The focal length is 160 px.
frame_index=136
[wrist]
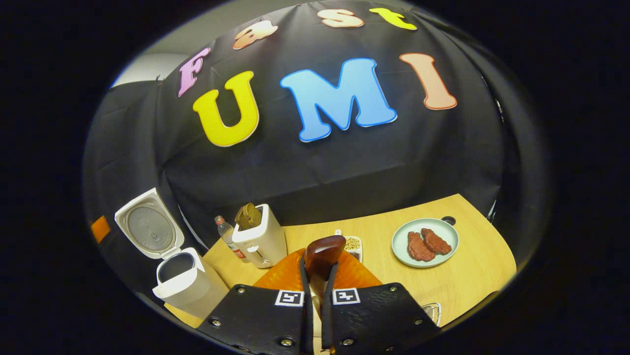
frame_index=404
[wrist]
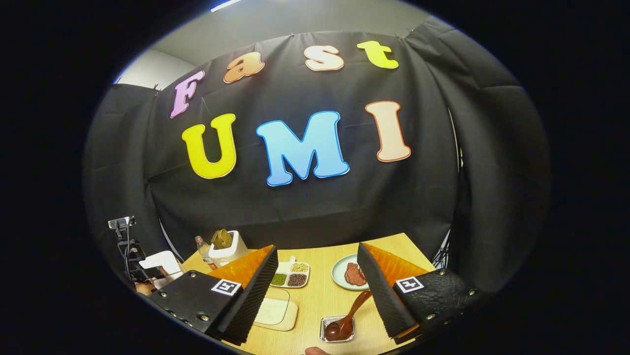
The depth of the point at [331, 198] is 66.5 centimetres.
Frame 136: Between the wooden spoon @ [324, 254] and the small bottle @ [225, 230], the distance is 49.1 centimetres.
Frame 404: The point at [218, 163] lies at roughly 63.3 centimetres from the camera.
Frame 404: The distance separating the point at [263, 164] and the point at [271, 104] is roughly 30.9 centimetres.
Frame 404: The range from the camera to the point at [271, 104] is 60.3 centimetres.
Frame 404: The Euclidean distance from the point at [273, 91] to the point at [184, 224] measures 92.7 centimetres.
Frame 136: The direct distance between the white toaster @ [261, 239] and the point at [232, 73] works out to 74.6 centimetres.
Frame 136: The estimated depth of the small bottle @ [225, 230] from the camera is 44.7 centimetres.
